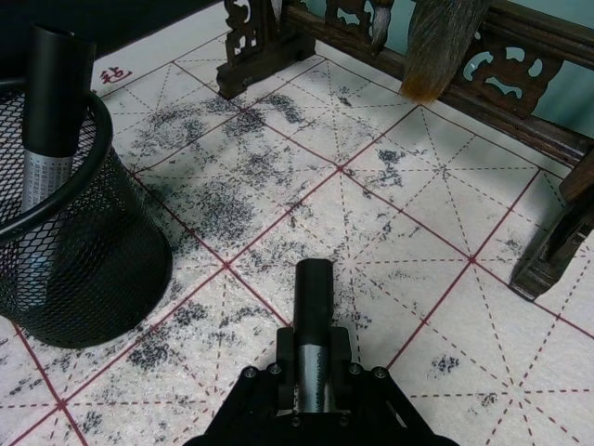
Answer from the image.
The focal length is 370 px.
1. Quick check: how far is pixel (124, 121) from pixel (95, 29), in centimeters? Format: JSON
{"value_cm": 15.9}
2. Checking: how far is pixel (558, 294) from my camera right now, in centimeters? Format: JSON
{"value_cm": 19.5}
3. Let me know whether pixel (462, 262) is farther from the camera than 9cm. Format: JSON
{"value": true}
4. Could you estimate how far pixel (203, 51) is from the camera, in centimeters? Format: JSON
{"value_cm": 33.4}
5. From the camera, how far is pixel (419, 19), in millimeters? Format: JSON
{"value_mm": 166}
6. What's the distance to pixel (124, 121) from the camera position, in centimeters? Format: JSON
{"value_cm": 28.2}
